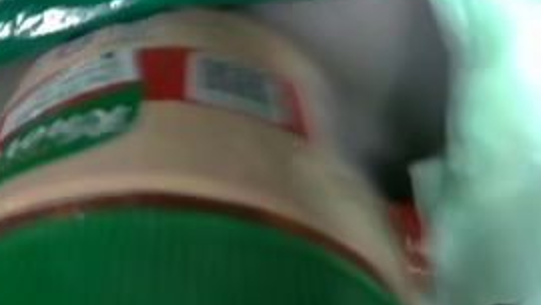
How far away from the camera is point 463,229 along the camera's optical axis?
4.63 inches

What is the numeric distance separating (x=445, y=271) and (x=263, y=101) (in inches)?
2.28

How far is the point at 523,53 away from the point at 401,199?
0.130 ft

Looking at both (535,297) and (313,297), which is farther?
(535,297)

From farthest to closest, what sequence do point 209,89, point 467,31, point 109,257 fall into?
point 467,31 > point 209,89 > point 109,257

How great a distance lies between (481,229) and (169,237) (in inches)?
2.83

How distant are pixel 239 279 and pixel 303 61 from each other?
0.193 feet

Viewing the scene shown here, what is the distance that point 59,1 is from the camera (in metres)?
0.09

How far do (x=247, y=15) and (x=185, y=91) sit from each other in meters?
0.04

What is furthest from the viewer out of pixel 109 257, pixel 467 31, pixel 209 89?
pixel 467 31

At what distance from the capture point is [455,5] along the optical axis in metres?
0.10

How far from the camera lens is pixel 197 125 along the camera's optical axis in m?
0.07

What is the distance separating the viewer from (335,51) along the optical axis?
115 mm

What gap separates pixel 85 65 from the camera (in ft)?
0.27

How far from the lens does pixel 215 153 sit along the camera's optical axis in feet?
0.23

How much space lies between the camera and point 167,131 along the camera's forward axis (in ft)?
0.23

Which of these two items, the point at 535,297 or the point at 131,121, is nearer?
the point at 131,121

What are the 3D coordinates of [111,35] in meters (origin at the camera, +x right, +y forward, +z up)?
(-0.023, 0.092, 0.017)

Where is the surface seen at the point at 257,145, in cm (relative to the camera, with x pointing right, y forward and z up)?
(-0.2, 7.3, 0.1)

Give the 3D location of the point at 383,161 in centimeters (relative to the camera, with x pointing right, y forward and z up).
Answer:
(2.1, 12.8, -0.1)

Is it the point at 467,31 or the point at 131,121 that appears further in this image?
the point at 467,31

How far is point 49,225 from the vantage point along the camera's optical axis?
0.06 m

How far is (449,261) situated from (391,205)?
0.052 feet
